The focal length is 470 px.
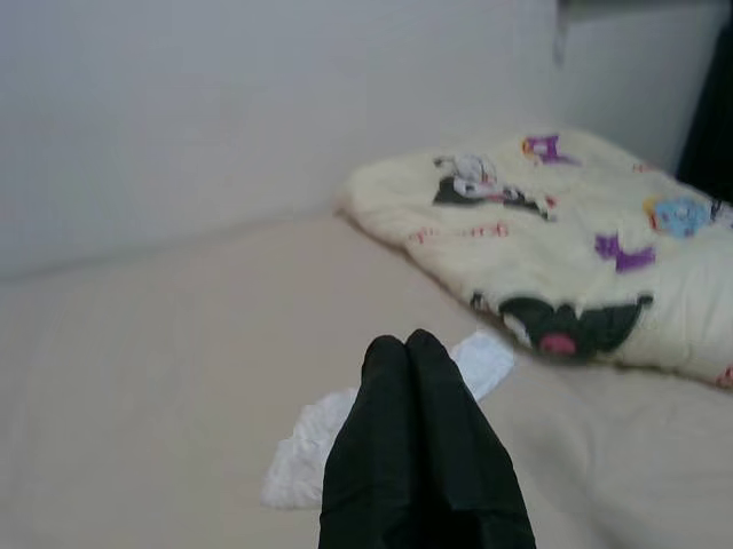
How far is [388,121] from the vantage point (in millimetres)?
882

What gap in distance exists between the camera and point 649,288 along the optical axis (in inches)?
19.90

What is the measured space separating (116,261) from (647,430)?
0.80 metres

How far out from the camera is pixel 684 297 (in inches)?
19.43

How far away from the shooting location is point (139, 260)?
79.2cm

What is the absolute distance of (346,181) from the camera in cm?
87.4

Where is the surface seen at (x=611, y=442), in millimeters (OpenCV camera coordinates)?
(231, 164, 444)

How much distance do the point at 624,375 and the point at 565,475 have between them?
0.521ft

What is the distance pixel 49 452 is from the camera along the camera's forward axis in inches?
18.33

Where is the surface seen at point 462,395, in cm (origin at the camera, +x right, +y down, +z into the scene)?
(1.5, 2.1, 7.8)

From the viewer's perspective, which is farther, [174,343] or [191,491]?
[174,343]

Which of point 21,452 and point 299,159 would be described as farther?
point 299,159

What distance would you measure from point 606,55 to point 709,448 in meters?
0.89

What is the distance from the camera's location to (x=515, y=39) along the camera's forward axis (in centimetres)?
90.9

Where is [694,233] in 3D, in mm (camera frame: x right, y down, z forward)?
(496, -59, 706)

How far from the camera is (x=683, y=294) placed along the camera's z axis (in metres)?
0.50

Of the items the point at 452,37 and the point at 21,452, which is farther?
the point at 452,37

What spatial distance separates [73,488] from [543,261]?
582 mm

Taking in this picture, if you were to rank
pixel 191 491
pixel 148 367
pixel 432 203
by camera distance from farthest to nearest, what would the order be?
pixel 432 203
pixel 148 367
pixel 191 491

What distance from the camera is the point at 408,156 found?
895mm

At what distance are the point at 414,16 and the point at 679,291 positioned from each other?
63.3 cm

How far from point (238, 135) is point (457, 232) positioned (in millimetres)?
409

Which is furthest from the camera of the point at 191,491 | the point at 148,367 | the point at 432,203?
the point at 432,203
